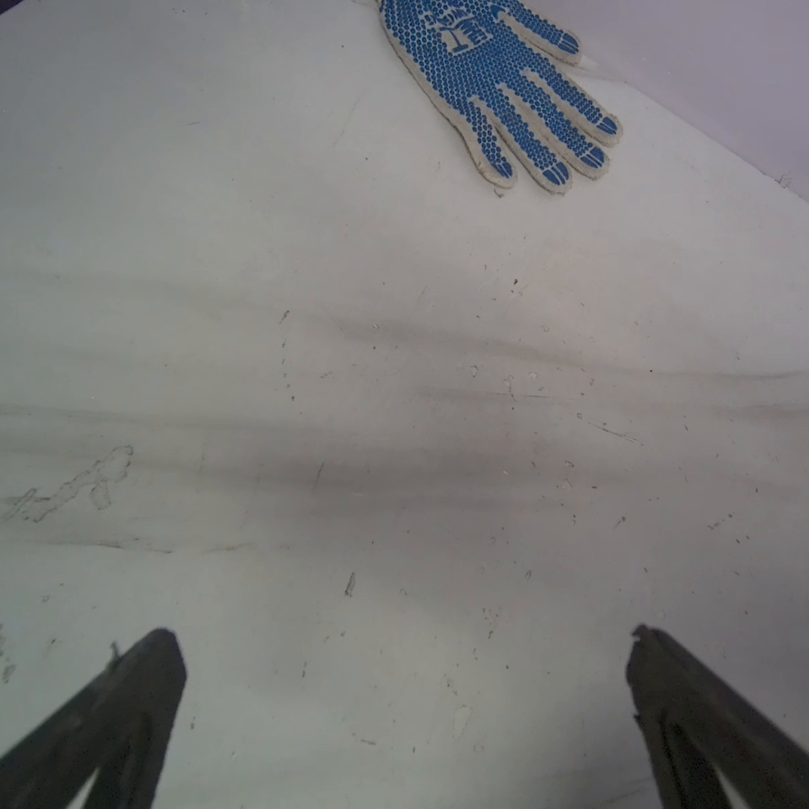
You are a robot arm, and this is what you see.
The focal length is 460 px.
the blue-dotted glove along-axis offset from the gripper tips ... 30 centimeters
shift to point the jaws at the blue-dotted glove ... 5 centimeters right, 13 centimeters up
